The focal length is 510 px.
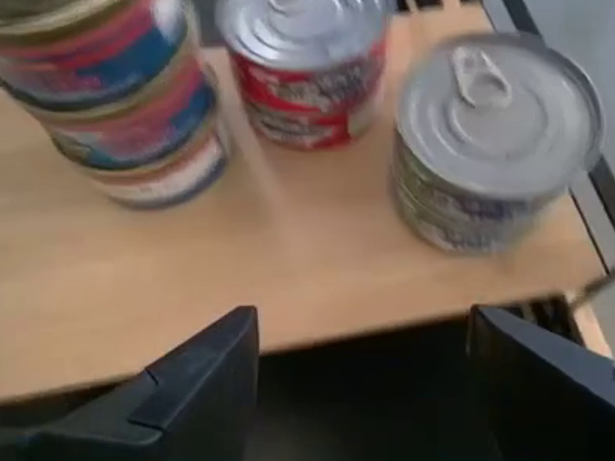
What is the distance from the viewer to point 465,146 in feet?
0.662

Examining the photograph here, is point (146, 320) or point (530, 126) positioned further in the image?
point (146, 320)

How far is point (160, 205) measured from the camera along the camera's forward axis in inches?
10.57

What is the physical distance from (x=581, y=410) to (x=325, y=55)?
19.3 cm

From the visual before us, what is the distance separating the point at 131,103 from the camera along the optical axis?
204mm

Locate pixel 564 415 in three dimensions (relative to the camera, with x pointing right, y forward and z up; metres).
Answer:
(0.037, 0.070, -0.026)

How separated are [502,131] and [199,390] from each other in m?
0.176

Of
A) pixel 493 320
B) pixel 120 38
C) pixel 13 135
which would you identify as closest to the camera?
pixel 493 320

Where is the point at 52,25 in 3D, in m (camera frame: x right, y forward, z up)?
(-0.083, 0.167, 0.067)

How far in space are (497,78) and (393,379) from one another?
0.204 meters

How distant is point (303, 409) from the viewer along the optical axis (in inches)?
12.92

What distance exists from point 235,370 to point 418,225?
17.4 cm

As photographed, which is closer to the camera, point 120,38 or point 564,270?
point 120,38

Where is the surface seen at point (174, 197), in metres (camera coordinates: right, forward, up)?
(-0.069, 0.265, 0.017)

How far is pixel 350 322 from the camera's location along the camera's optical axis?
23.8 cm

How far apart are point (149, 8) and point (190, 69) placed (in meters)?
0.038

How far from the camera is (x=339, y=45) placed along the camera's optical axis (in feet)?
0.750

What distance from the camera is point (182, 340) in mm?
239

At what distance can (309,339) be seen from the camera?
0.236 m

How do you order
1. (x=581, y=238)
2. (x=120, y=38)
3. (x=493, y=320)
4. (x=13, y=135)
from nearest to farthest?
(x=493, y=320) → (x=120, y=38) → (x=581, y=238) → (x=13, y=135)

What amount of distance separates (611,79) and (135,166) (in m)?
1.569

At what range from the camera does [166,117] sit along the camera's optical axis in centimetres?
22.1
